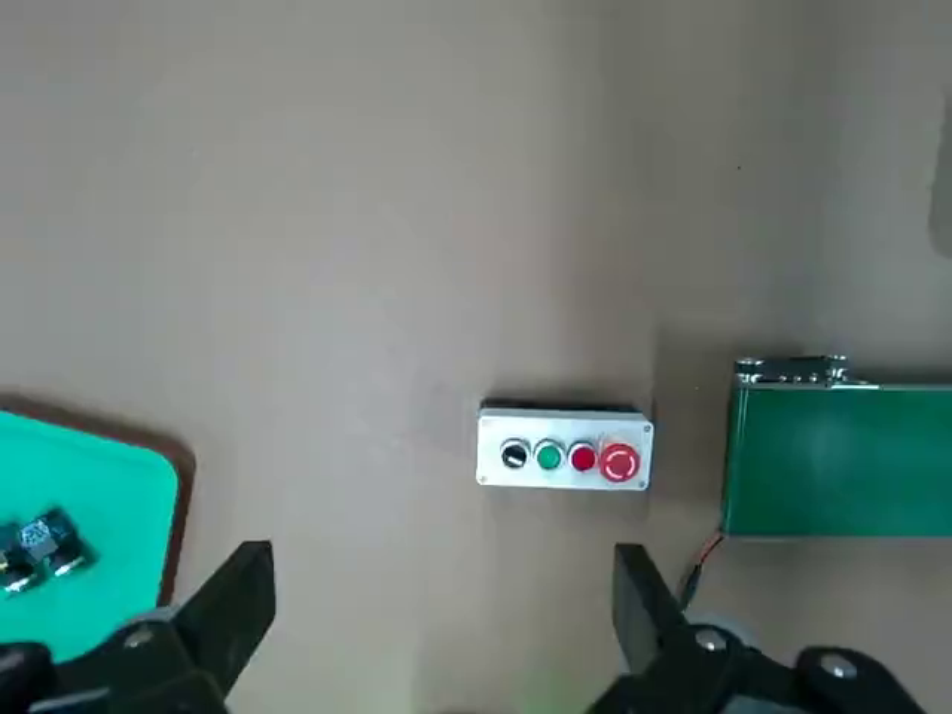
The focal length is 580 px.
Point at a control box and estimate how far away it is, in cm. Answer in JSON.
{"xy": [592, 449], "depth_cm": 55.7}
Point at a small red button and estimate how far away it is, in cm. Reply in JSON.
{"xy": [619, 461], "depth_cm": 54.8}
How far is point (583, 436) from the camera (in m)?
0.561
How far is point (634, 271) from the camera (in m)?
0.597
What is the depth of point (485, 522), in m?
0.648
